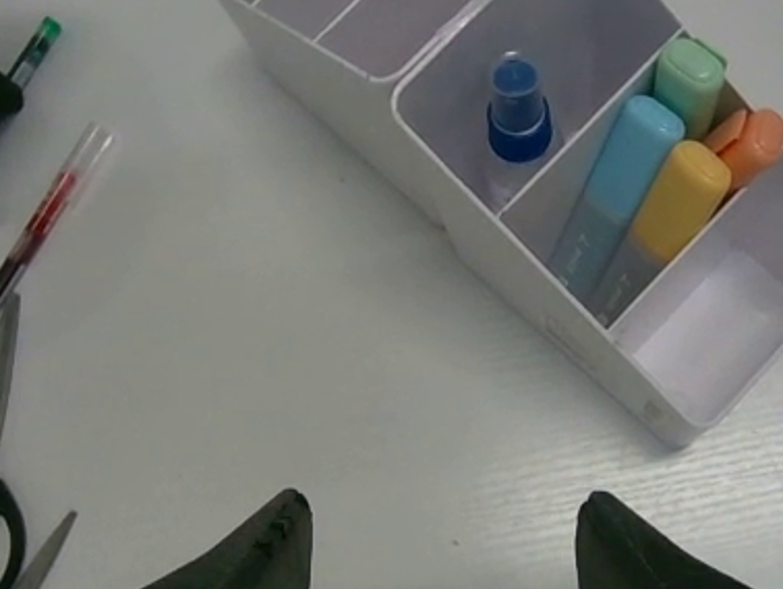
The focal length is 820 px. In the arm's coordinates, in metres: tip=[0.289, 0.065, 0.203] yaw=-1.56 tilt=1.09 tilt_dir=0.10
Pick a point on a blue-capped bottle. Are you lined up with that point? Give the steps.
Blue-capped bottle: pixel (523, 137)
Spot straight below the gripper: (528, 553)
Offset right in the picture ≈ 0.010 m
Offset up in the picture ≈ 0.136 m
Picture right, in the arm's axes = (cos(yaw), sin(yaw)) = (cos(-1.56), sin(-1.56)) = (0.011, -1.000)
Picture up, in the arm's axes = (-sin(yaw), cos(yaw)) = (1.000, 0.011)
Move = offset right × picture right + offset up × picture up = 0.010 × (0.011, -1.000) + 0.136 × (1.000, 0.011) = (0.136, -0.009) m
Goal = tip + move = (0.289, 0.065) + (0.136, -0.009) = (0.425, 0.056) m
Length of the move = √(0.136² + (-0.009)²) = 0.136 m
Lined up (within 0.02 m)? 0.136 ≥ 0.02, so no
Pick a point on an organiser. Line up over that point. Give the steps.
Organiser: pixel (382, 19)
Spot straight below the gripper: (528, 553)
Offset right in the picture ≈ -0.040 m
Offset up in the picture ≈ 0.190 m
Picture right, in the arm's axes = (cos(yaw), sin(yaw)) = (cos(-1.56), sin(-1.56)) = (0.011, -1.000)
Picture up, in the arm's axes = (-sin(yaw), cos(yaw)) = (1.000, 0.011)
Move = offset right × picture right + offset up × picture up = -0.040 × (0.011, -1.000) + 0.190 × (1.000, 0.011) = (0.190, 0.042) m
Goal = tip + move = (0.289, 0.065) + (0.190, 0.042) = (0.479, 0.107) m
Length of the move = √(0.190² + 0.042²) = 0.195 m
Lined up before the move (within 0.02 m)? 0.195 ≥ 0.02, so no
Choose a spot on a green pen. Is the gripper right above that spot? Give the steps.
Green pen: pixel (50, 30)
Spot straight below the gripper: (528, 553)
Offset right in the picture ≈ -0.250 m
Offset up in the picture ≈ 0.283 m
Picture right, in the arm's axes = (cos(yaw), sin(yaw)) = (cos(-1.56), sin(-1.56)) = (0.011, -1.000)
Picture up, in the arm's axes = (-sin(yaw), cos(yaw)) = (1.000, 0.011)
Move = offset right × picture right + offset up × picture up = -0.250 × (0.011, -1.000) + 0.283 × (1.000, 0.011) = (0.280, 0.253) m
Goal = tip + move = (0.289, 0.065) + (0.280, 0.253) = (0.569, 0.318) m
Length of the move = √(0.280² + 0.253²) = 0.377 m
Lined up (within 0.02 m)? 0.377 ≥ 0.02, so no
